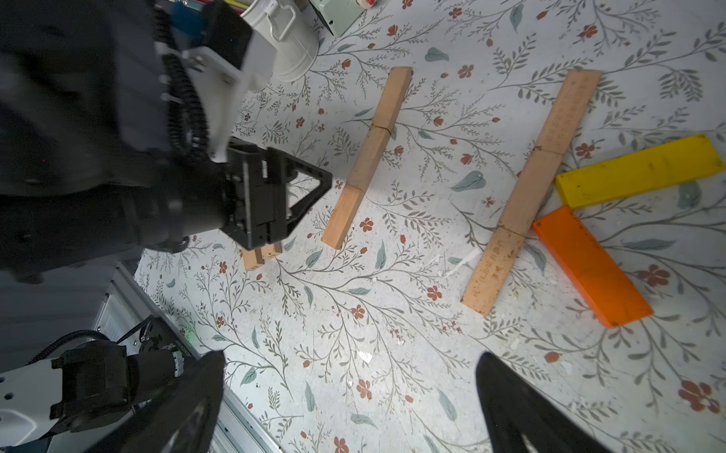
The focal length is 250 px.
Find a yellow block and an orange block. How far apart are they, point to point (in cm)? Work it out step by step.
Yellow block: at (629, 172), depth ≈ 20.1 cm
Orange block: at (618, 305), depth ≈ 18.9 cm
Difference in the image plane ≈ 9.7 cm
Depth difference = 20.1 − 18.9 = 1.2 cm
Straight-line distance = √(difference in the image plane² + depth difference²) = √(9.7² + 1.2²) = 9.8 cm
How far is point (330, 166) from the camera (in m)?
0.356
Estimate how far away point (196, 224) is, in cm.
16.1
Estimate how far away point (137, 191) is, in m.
0.134
